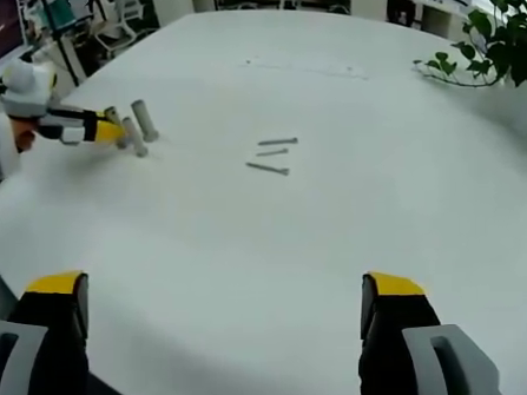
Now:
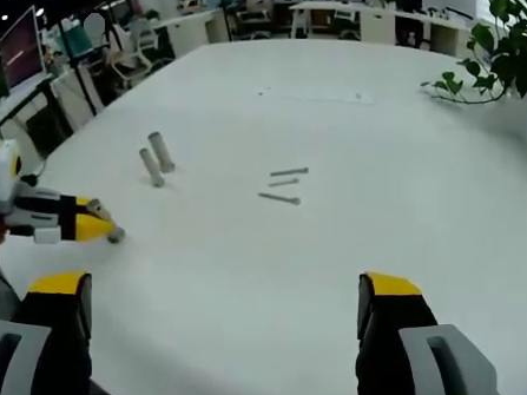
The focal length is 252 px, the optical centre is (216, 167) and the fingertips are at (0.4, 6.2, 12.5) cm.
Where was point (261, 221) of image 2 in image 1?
[247, 191]
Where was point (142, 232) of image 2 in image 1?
[123, 200]
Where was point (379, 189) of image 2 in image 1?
[369, 164]
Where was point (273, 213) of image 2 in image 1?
[260, 184]
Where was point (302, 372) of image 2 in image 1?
[294, 354]
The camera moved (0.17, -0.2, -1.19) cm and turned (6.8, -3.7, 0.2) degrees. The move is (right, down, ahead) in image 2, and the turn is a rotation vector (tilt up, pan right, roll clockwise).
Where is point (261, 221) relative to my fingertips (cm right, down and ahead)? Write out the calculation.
Match in image 1: (247, 191)
Lens distortion: small
Corrected for the turn = (247, 191) rotated by (-6.8, 3.7, -0.2) degrees = (265, 222)
Shift in x = 265 - 261 = 4 px, too small to triangulate
Depth ≈ 28.4 cm
Right of the camera = (x - centre x) · depth / focal length = (261 - 216) · 28.4 / 252 = 5.1 cm
Down from the camera = (y - centre y) · depth / focal length = (221 - 167) · 28.4 / 252 = 6.1 cm
Offset = (right, down, depth) - fingertips = (5.1, 6.1, 28.4) - (0.4, 6.2, 12.5) = (4.7, -0.1, 15.9) cm
Between the fingers? no
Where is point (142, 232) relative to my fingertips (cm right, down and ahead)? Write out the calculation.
Match in image 1: (123, 200)
Lens distortion: small
Corrected for the turn = (123, 200) rotated by (-6.8, 3.7, -0.2) degrees = (139, 230)
Shift in x = 139 - 142 = -3 px, too small to triangulate
Depth ≈ 30.6 cm
Right of the camera ≈ -9.6 cm
Down from the camera ≈ 8.4 cm
Offset = (right, down, depth) - fingertips = (-9.6, 8.4, 30.6) - (0.4, 6.2, 12.5) = (-10.0, 2.2, 18.1) cm
Between the fingers? no
